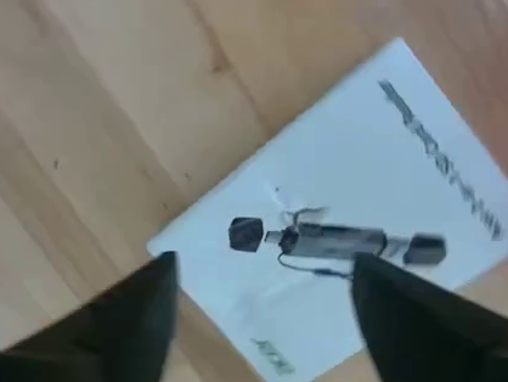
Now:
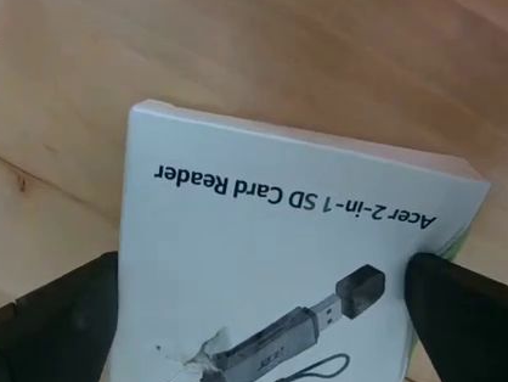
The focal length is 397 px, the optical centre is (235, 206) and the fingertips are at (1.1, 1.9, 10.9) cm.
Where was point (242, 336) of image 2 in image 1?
[333, 221]
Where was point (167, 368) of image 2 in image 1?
[270, 205]
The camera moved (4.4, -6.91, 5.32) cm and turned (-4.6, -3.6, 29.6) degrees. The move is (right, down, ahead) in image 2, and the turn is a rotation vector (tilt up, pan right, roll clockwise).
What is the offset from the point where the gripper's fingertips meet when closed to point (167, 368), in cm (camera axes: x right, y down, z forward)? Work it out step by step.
In image 1: (270, 205)
Lens distortion: small
Corrected for the turn = (270, 205) rotated by (4.6, 3.6, -29.6) degrees = (281, 151)
Shift in y = 151 − 368 = -217 px
Pixels from centre = 151 − 206 = -55 px
Depth = (focal length × move down − pixels from centre × move ahead) / shift = (397 × (-6.91) − (-55) × 5.32) / (-217) = (-2743.27 − (-292.6)) / (-217) = -2450.67 / (-217) = 11.3 cm
Right of the camera = (x − centre x) × depth / focal length = (167 − 235) × 11.3 / 397 = -1.9 cm
Down from the camera = (y − centre y) × depth / focal length = (368 − 206) × 11.3 / 397 = 4.6 cm
Offset = (right, down, depth) − fingertips = (-1.9, 4.6, 11.3) − (1.1, 1.9, 10.9) = (-3.0, 2.7, 0.4) cm
If I closed now, would that point be between the fingertips? no
